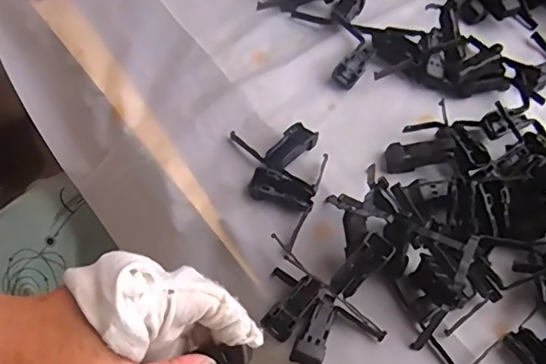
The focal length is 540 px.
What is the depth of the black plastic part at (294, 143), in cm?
41.3
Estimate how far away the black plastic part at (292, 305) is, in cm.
35.7
